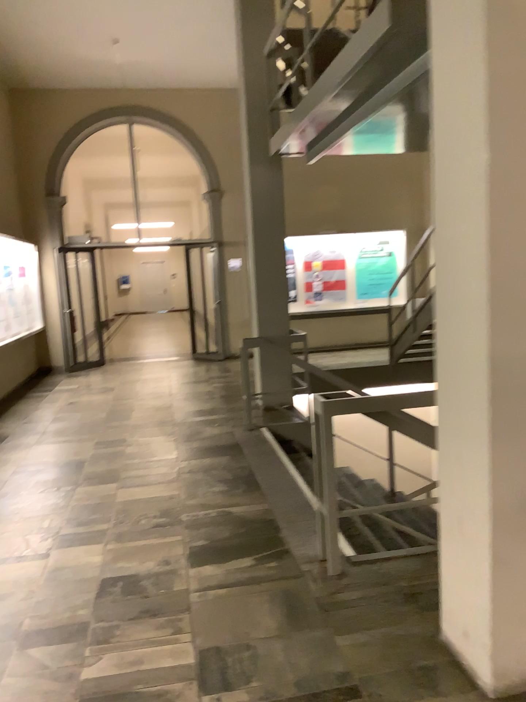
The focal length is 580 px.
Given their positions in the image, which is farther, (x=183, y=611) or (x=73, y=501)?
(x=73, y=501)

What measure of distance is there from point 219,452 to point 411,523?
1816 millimetres

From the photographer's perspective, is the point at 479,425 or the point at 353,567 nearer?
the point at 479,425

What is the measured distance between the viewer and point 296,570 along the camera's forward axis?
9.83ft

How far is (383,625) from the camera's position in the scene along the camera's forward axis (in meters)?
2.50

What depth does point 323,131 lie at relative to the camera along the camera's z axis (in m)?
4.72

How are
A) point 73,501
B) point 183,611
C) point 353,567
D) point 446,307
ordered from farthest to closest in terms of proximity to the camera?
point 73,501
point 353,567
point 183,611
point 446,307

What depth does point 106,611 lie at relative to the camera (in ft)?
8.88

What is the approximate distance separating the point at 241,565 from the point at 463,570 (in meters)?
1.30

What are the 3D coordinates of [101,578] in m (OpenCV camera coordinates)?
(-0.83, 1.21, 3.01)

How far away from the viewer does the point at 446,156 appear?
6.35ft

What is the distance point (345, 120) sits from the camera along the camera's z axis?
4.23 meters

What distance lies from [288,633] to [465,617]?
755 millimetres

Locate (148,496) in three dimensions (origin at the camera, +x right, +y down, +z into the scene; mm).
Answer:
(-802, 1077, 4102)

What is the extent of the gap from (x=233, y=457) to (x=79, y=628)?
2.34 metres

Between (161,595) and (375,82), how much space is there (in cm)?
307

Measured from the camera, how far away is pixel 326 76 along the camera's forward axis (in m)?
3.76

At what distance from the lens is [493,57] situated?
6.07ft

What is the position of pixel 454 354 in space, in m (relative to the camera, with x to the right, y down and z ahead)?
(0.69, 0.04, 2.08)

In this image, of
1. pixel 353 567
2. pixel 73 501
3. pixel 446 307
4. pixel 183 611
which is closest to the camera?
pixel 446 307

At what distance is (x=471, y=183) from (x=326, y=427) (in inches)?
55.6

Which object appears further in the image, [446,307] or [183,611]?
[183,611]

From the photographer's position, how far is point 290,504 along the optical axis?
12.5 feet
